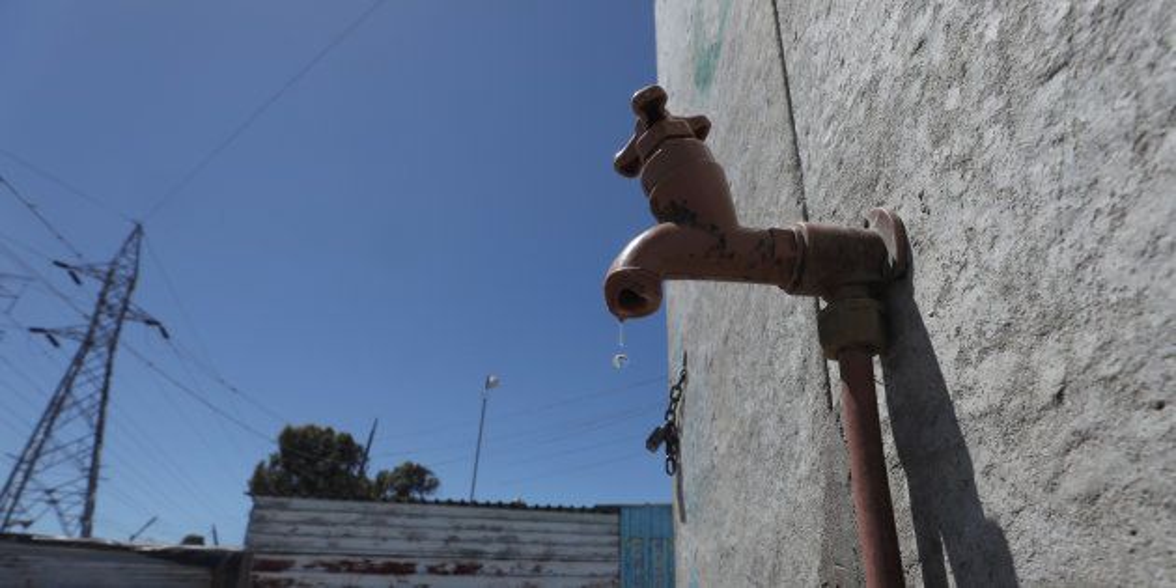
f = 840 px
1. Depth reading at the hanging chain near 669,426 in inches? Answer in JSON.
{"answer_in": 44.6}
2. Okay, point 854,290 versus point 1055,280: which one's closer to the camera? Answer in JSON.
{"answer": "point 1055,280"}
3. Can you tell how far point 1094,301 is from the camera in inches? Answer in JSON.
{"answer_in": 16.2}
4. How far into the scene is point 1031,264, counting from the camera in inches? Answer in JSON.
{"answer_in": 17.3}
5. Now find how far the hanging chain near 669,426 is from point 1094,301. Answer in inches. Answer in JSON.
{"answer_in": 29.8}
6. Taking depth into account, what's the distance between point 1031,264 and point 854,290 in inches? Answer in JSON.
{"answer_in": 4.4}
